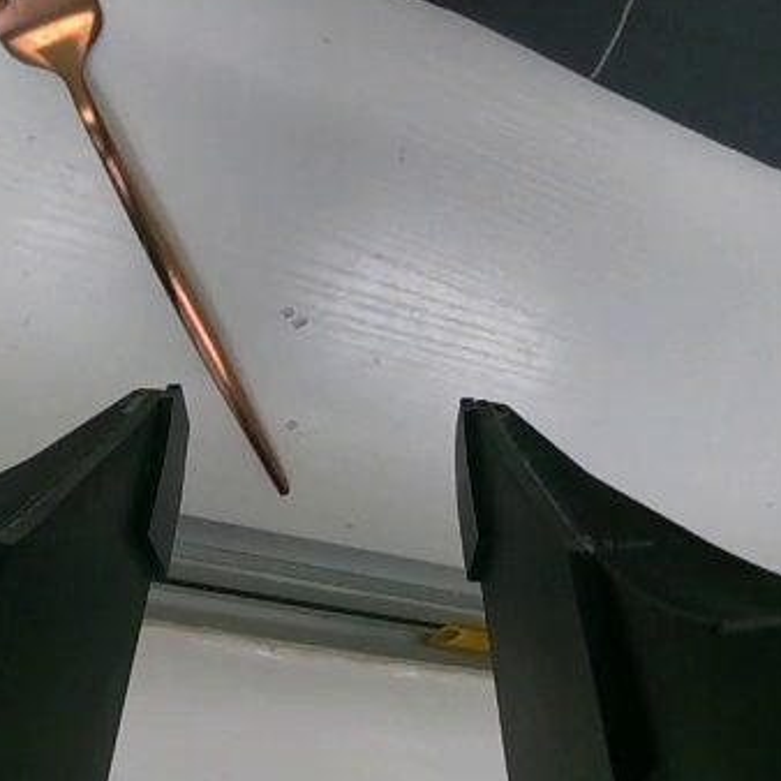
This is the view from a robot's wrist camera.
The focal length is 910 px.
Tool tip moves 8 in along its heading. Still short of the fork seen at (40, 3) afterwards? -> No
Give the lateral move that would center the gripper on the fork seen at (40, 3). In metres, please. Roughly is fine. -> Left 0.07 m
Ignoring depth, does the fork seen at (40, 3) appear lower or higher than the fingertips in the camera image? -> Higher
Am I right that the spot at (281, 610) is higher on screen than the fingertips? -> No
